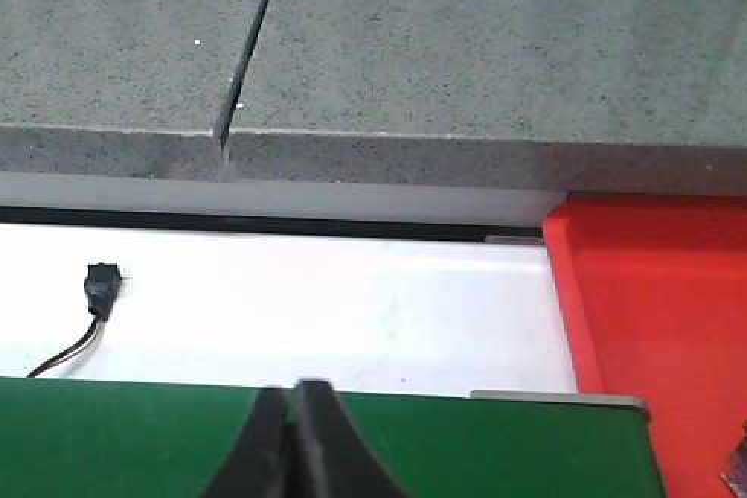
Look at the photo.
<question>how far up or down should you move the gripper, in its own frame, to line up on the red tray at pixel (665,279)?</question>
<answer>Down 12.4 centimeters.</answer>
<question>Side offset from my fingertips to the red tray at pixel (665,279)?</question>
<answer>Right 23.7 centimeters.</answer>
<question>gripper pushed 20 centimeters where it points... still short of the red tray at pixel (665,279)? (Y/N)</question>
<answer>Y.</answer>
